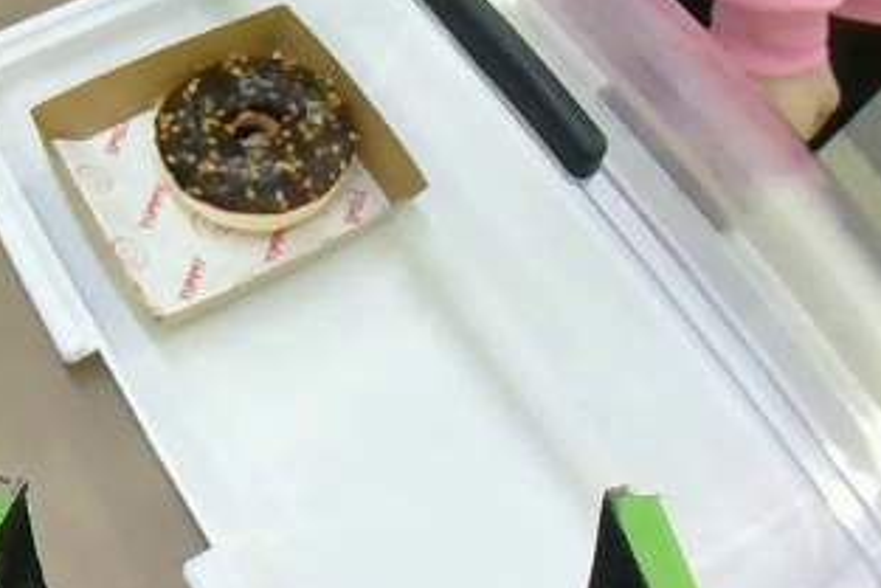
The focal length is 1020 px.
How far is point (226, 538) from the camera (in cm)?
39.0
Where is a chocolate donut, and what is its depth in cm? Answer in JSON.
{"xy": [254, 136], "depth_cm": 47.6}
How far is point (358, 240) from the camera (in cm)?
48.0
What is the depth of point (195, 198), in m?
0.456
